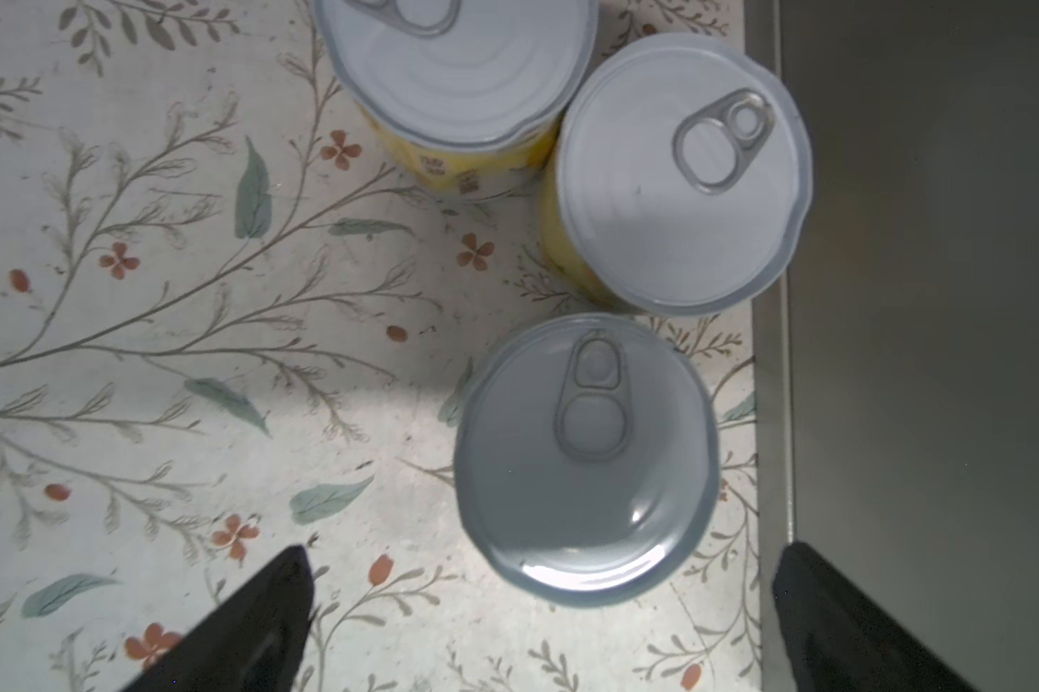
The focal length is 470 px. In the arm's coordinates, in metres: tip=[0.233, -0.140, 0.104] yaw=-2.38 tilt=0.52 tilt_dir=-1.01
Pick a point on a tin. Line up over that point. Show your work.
Tin: pixel (456, 0)
Spot straight below the gripper: (524, 507)
Gap right in the image ~ -0.018 m
Gap up in the image ~ 0.128 m
Image right, in the arm's axes = (cos(yaw), sin(yaw)) = (cos(-2.38), sin(-2.38)) = (-0.724, -0.690)
Image up, in the arm's axes = (-sin(yaw), cos(yaw)) = (0.690, -0.724)
Move = gap right * image right + gap up * image up = -0.018 * (-0.724, -0.690) + 0.128 * (0.690, -0.724) = (0.101, -0.080) m
New position = tip + move = (0.233, -0.140) + (0.101, -0.080) = (0.334, -0.220) m
Distance to move = sqrt(0.101**2 + (-0.080)**2) = 0.129 m
Lined up to begin with (within 0.02 m)? 0.129 >= 0.02, so no
